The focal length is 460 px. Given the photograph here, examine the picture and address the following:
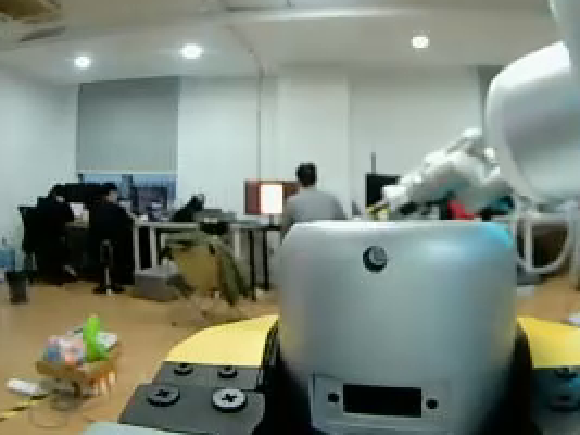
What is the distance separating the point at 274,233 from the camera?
487.5 centimetres

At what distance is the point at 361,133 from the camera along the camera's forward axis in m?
4.749

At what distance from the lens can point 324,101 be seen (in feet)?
15.759

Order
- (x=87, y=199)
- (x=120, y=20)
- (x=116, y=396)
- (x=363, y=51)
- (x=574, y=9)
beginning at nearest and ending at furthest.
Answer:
(x=574, y=9) → (x=116, y=396) → (x=120, y=20) → (x=363, y=51) → (x=87, y=199)

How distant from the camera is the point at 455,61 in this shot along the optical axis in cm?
454.7

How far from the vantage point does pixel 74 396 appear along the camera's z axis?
2131mm

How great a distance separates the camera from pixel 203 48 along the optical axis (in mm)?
4434

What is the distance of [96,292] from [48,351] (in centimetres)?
264.4

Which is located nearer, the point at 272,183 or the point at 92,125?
the point at 272,183

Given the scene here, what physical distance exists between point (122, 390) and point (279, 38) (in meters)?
3.312

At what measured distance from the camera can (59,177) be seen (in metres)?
5.407

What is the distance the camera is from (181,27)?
3.882m

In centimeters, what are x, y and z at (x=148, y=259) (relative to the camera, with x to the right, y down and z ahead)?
(-159.7, 51.6, 502.1)

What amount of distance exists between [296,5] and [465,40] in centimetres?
178.5

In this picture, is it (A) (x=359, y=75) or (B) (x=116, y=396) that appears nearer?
(B) (x=116, y=396)

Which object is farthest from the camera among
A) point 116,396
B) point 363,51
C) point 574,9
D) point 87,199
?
point 87,199

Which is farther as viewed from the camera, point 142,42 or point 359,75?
point 359,75

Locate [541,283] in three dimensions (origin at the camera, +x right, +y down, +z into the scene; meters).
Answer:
(2.484, 0.769, 4.154)

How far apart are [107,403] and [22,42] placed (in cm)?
374.1

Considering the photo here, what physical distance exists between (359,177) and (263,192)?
101.3 centimetres

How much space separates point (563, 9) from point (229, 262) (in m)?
3.401

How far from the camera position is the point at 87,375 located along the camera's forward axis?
2131 millimetres

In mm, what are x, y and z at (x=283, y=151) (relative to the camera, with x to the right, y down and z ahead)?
(-74, -704, 4932)
